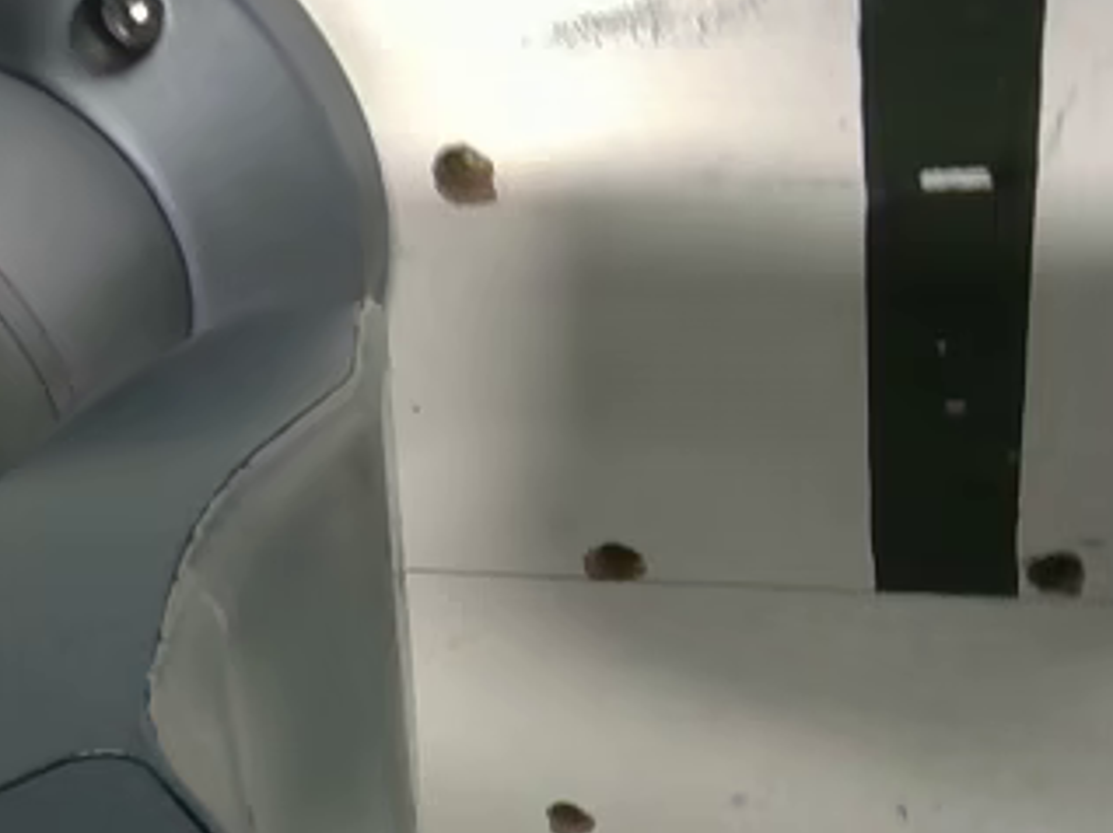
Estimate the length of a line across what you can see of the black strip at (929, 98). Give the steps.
True size ≈ 1.9 cm
Endpoints: (866, 98), (1037, 98)
Size in the image = 1037 − 866 = 171 px
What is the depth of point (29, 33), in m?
0.173
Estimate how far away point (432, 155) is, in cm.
18.8
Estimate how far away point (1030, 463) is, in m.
0.189
